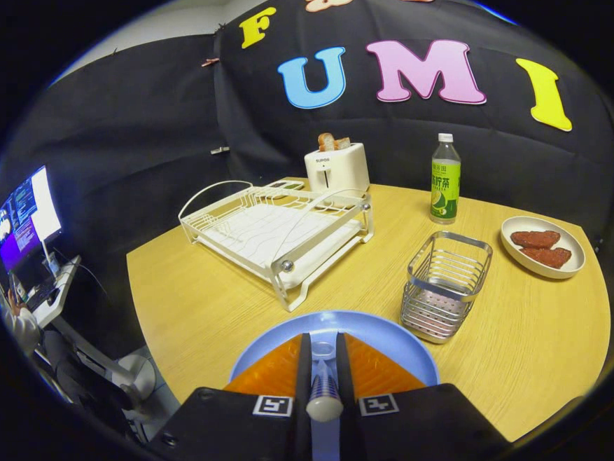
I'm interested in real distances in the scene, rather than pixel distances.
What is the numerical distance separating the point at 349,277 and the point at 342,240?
8.0 centimetres

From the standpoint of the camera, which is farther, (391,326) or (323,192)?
(323,192)

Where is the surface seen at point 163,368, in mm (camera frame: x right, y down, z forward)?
(-194, 199, 199)

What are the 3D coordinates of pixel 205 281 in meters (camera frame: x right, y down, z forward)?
(-0.191, 0.105, 0.390)

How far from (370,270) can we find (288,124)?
0.794m

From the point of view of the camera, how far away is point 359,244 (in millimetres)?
403

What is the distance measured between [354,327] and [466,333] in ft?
0.427

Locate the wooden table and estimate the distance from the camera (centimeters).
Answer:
(208, 304), 32.4 centimeters

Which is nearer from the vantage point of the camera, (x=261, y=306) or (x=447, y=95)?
(x=261, y=306)

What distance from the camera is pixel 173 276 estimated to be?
426mm

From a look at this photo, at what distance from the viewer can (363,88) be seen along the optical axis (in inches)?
23.54

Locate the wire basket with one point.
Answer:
[446, 284]

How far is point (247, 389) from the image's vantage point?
72 millimetres

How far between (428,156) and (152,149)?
109.1cm

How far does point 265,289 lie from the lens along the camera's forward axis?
34.0 centimetres

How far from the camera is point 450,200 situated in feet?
1.233

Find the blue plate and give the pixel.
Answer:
(391, 337)

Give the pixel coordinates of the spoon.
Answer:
(324, 392)

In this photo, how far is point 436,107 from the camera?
498 millimetres

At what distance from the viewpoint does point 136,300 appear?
359 millimetres

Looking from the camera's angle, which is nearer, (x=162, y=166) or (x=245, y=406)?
(x=245, y=406)

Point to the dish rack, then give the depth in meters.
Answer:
(277, 231), 0.475 meters
